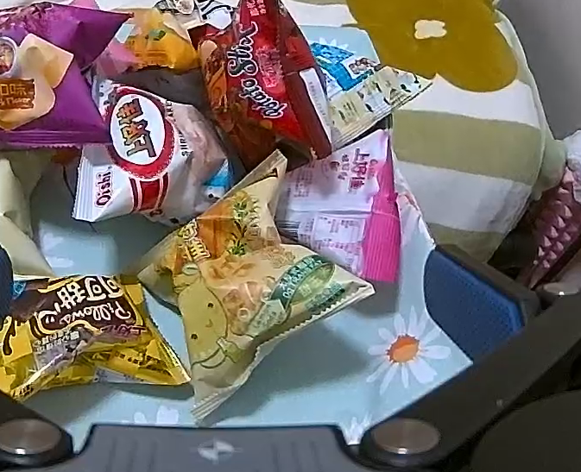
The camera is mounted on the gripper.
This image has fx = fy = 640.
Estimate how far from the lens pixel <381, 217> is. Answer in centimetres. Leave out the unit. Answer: 37.6
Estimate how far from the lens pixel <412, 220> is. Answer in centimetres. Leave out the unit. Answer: 38.6
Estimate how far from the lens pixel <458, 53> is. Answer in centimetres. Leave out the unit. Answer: 84.1
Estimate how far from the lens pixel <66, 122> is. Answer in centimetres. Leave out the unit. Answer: 33.8
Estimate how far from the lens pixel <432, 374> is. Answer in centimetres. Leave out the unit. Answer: 33.7
